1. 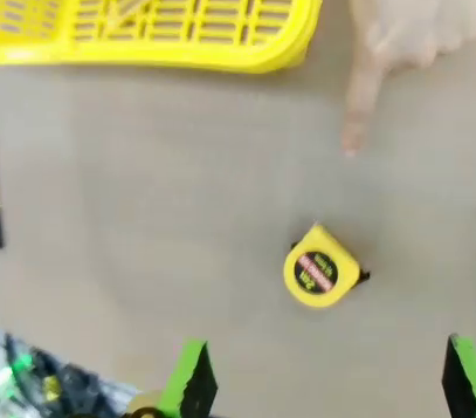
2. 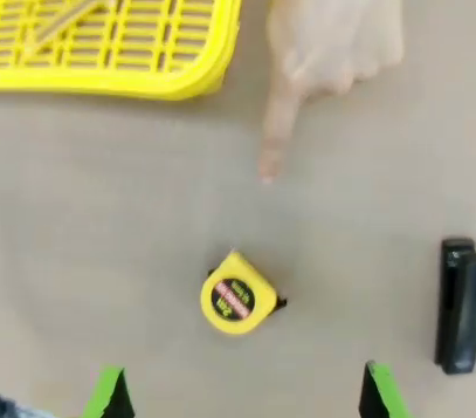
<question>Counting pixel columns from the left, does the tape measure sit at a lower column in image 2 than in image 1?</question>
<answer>yes</answer>
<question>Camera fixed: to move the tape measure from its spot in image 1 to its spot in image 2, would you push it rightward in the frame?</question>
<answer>no</answer>
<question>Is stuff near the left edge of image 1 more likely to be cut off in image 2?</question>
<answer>yes</answer>
